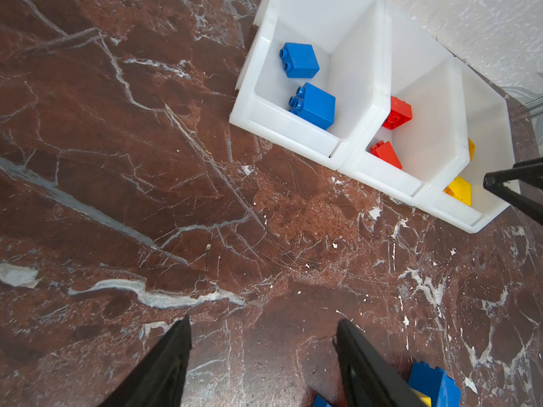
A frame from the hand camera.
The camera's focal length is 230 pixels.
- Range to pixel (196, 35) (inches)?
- 9.2 in
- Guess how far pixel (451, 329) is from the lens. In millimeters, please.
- 312 mm
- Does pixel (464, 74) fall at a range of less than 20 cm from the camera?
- no
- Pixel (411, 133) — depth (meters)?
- 0.310 m
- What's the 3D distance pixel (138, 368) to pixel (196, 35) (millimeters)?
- 269 mm
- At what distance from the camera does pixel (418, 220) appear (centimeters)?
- 32.8 cm
